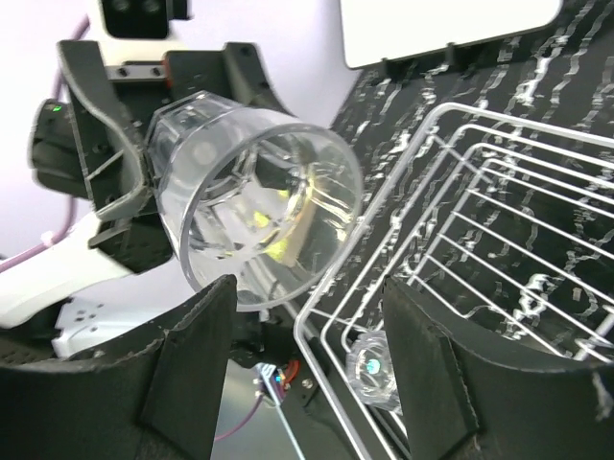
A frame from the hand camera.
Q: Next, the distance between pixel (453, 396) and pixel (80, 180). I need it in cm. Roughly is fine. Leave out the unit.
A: 31
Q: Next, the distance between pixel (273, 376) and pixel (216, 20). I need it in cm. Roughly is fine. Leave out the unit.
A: 63
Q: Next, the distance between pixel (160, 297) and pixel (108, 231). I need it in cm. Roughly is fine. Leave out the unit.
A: 52
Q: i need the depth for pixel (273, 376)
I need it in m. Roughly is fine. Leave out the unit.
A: 0.63
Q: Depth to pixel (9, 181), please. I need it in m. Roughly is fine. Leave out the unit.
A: 0.63
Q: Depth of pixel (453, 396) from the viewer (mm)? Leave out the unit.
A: 73
